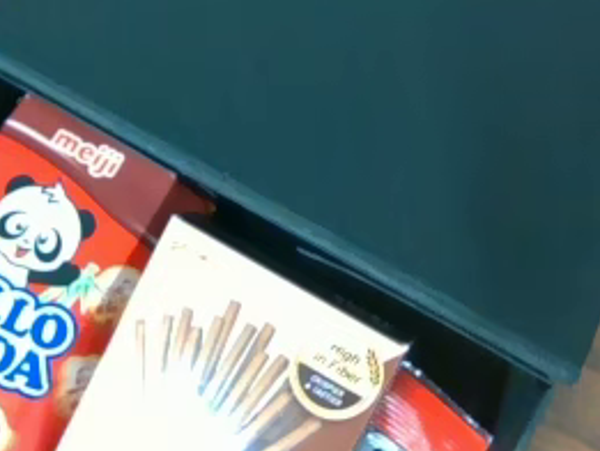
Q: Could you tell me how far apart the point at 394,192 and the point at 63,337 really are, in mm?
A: 105
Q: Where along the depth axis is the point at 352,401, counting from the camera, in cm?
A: 20.4
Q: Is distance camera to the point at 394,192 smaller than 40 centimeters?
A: Yes.
